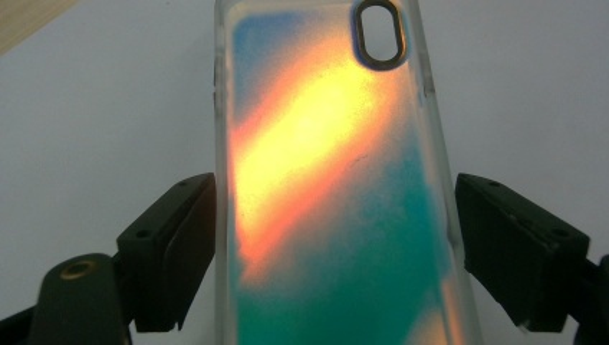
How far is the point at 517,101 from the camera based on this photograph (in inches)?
5.89

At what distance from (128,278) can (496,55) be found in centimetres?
18.2

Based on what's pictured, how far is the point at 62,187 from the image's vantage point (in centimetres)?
14.6

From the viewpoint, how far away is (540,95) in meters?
0.150

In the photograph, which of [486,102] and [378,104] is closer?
[378,104]

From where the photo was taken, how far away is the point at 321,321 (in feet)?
0.256

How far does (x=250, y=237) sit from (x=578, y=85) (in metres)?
0.173

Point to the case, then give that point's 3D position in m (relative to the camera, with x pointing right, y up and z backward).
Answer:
(338,201), at (0.009, -0.008, -0.086)

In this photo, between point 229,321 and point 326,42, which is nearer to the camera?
point 229,321

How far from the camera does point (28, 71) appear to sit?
16.5 centimetres

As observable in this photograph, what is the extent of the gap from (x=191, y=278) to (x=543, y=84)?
17.7cm

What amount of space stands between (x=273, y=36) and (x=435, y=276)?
3.36 inches

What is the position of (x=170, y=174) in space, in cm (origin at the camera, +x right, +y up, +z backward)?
(-6.3, -0.1, -14.6)

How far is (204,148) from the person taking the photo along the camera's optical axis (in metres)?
0.149

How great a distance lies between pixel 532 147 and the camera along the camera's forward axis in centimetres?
14.3

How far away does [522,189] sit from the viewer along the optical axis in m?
0.137

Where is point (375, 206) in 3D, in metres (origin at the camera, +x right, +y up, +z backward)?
(0.019, -0.009, -0.085)

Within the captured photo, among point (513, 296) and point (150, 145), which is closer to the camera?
point (513, 296)
